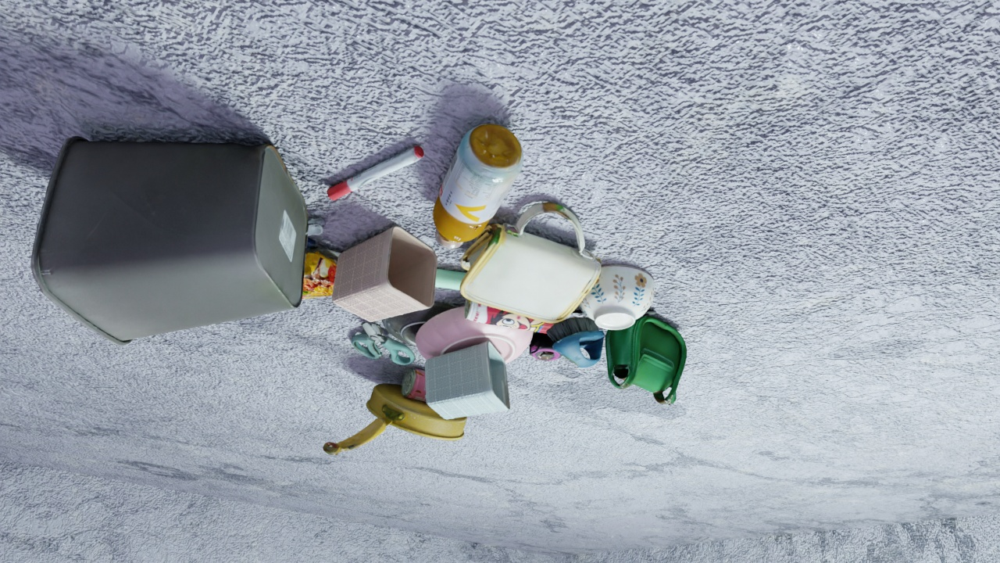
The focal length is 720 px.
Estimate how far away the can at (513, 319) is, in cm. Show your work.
Edge pixels: (465, 309), (547, 332)
Actual size parallel to the image plane ≈ 12.5 cm
Size in pixels = √((547 − 465)² + (332 − 309)²) = 85 px
Depth = focal length × actual size / size in pixels = 720 × 12.5 / 85 = 105.9 cm
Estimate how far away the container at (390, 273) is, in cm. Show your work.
Edge pixels: (335, 274), (435, 274)
Actual size parallel to the image plane ≈ 13.3 cm
Size in pixels = 435 − 335 = 100 px
Depth = focal length × actual size / size in pixels = 720 × 13.3 / 100 = 95.8 cm
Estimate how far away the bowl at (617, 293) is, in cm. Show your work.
Edge pixels: (581, 302), (652, 302)
Actual size parallel to the image plane ≈ 9.9 cm
Size in pixels = 652 − 581 = 71 px
Depth = focal length × actual size / size in pixels = 720 × 9.9 / 71 = 100.4 cm
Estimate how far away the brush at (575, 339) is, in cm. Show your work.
Edge pixels: (547, 335), (604, 335)
Actual size parallel to the image plane ≈ 8.3 cm
Size in pixels = 604 − 547 = 57 px
Depth = focal length × actual size / size in pixels = 720 × 8.3 / 57 = 104.8 cm
